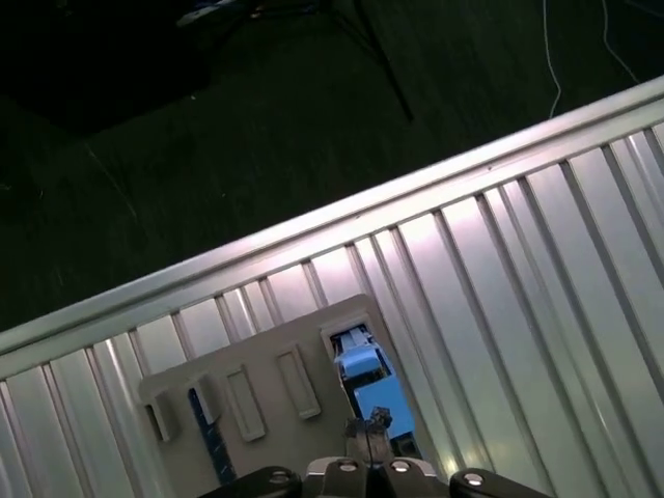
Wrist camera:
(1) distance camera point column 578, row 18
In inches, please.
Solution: 47 in
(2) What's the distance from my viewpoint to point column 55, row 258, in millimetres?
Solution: 1147 mm
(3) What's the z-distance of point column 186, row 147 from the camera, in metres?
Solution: 1.16 m
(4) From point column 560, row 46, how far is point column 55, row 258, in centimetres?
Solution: 157 cm
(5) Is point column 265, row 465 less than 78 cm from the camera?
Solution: yep
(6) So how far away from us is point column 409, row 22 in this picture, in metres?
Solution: 1.18 m
